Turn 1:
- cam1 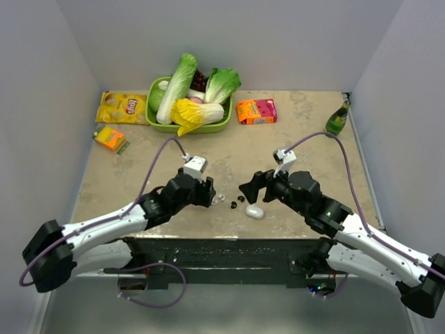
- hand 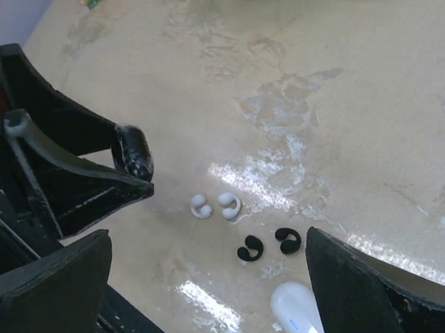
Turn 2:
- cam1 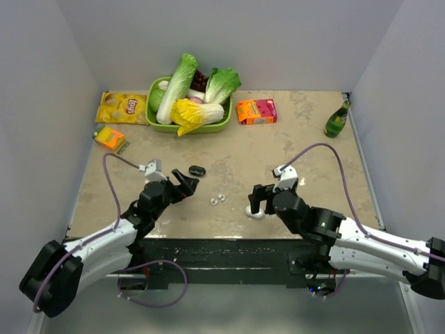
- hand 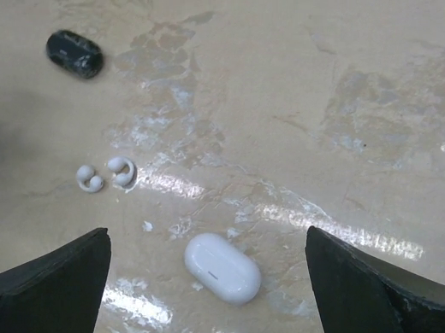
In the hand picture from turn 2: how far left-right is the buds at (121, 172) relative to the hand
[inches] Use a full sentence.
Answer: Measured left/right from the fingertips, the buds at (121, 172) sits 3.3 inches left.
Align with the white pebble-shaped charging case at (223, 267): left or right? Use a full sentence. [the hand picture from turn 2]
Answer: To grasp the white pebble-shaped charging case at (223, 267), the jaws have to slide right.
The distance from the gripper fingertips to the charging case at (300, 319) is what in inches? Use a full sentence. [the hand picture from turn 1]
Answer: Distance from the claw tips to the charging case at (300, 319) is estimated at 6.9 inches.
